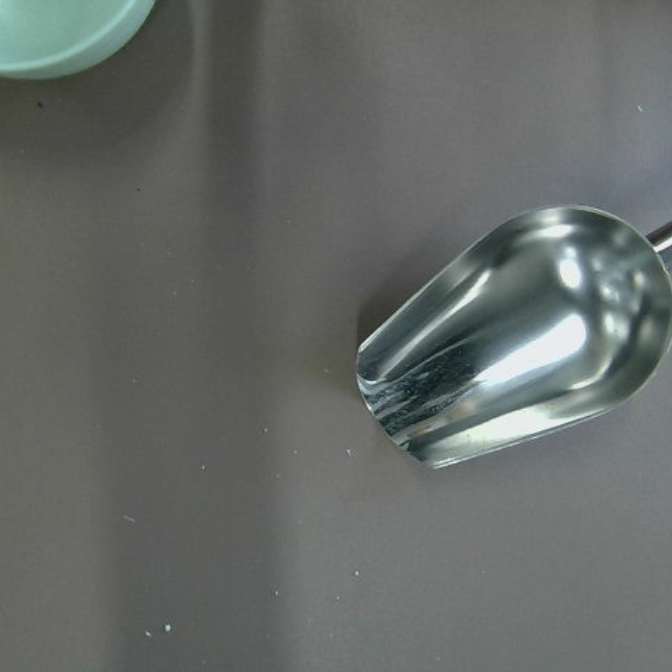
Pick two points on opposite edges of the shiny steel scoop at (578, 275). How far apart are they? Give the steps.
Real span: about 9.1 cm
Endpoints: (554, 207), (622, 400)
Apparent span = sqrt((622 - 554)^2 + (400 - 207)^2) = 205 px
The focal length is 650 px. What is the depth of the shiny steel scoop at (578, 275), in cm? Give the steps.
Distance = focal length * real span / apparent span = 650 * 9.1 / 205 = 28.9 cm
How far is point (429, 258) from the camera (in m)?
0.324
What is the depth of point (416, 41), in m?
0.321
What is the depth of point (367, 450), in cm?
32.9
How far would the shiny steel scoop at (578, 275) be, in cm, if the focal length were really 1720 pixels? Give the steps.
Distance = focal length * real span / apparent span = 1720 * 9.1 / 205 = 76.4 cm
